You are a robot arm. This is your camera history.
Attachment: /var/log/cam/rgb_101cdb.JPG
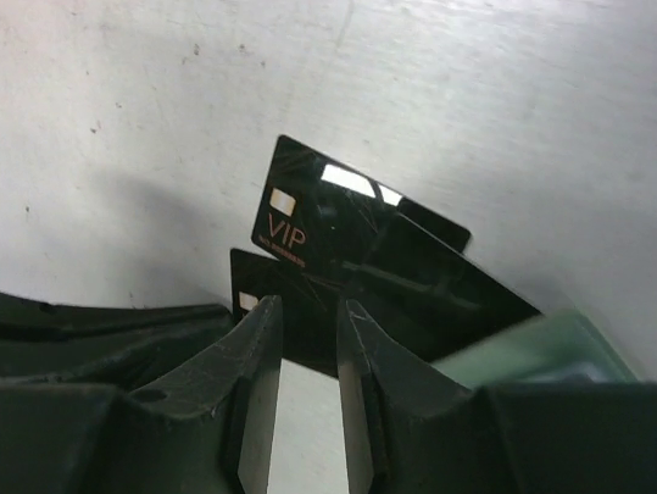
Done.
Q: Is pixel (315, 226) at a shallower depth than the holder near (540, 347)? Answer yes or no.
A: No.
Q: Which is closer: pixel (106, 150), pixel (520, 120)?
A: Pixel (520, 120).
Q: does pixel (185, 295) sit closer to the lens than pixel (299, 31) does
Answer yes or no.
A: No.
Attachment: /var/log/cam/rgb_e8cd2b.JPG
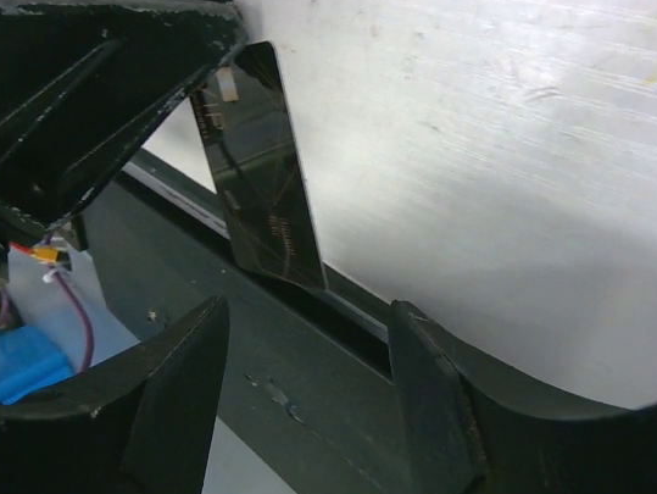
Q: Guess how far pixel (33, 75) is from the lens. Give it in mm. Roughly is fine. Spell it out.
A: One hundred fifteen millimetres.
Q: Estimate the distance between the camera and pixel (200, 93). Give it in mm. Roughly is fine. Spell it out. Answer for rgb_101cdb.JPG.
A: Two hundred four millimetres.
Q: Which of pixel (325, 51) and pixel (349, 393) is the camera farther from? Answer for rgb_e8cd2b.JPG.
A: Pixel (349, 393).
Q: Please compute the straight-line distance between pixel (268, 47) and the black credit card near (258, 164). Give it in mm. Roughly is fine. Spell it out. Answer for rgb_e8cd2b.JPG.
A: Forty-one millimetres.
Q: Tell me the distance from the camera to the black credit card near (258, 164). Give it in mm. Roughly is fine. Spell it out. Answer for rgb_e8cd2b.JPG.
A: One hundred sixty-eight millimetres.
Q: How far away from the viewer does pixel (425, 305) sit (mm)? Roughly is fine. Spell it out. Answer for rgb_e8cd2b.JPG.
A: One hundred forty-three millimetres.
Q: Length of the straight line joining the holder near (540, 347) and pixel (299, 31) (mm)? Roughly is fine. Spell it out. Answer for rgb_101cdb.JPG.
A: One hundred thirty-six millimetres.
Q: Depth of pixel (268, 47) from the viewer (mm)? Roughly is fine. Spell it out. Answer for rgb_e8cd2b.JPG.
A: One hundred forty-one millimetres.
